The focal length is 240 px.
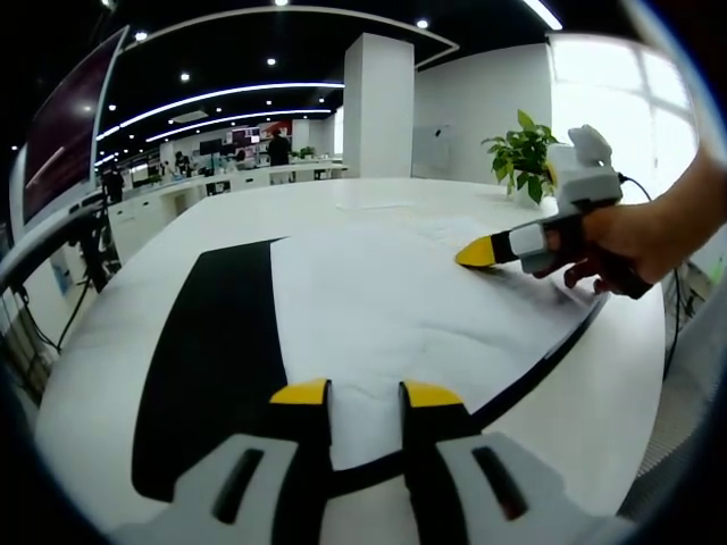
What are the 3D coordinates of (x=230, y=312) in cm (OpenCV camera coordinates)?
(-11.4, 3.4, 17.5)

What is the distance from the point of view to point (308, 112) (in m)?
5.645

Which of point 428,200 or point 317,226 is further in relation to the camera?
point 428,200

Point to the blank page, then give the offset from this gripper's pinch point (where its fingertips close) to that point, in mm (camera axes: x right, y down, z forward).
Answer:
(375,308), offset (3, -31, 65)

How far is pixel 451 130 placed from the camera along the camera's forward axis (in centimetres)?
271.9

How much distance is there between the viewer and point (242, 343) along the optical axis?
146 mm

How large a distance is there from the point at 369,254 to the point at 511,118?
2.858 m

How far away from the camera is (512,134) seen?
637 millimetres

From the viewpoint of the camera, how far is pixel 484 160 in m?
2.409

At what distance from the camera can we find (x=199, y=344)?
139 millimetres

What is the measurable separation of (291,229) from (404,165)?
9.467 ft

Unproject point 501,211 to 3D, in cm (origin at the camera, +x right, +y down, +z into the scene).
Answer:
(36.2, -16.2, 55.4)

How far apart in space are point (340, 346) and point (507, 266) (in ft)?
0.656

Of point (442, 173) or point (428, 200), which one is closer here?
point (428, 200)

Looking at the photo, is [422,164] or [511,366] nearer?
[511,366]

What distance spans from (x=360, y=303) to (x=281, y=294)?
71 millimetres

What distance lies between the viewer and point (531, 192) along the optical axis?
2.113ft

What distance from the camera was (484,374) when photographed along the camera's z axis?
0.389 ft
